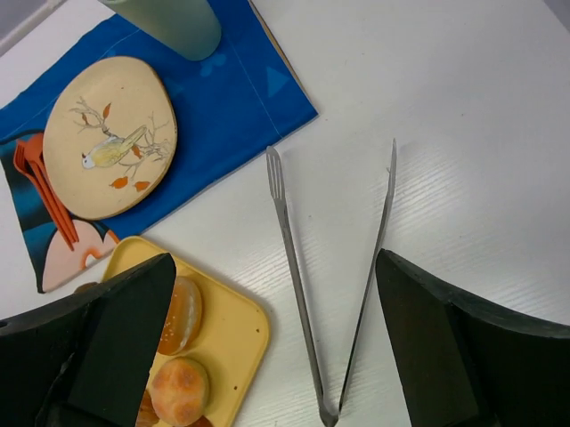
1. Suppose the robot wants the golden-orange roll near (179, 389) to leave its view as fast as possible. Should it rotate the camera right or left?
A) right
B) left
A)
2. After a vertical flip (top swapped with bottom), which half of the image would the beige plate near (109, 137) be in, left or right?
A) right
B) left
B)
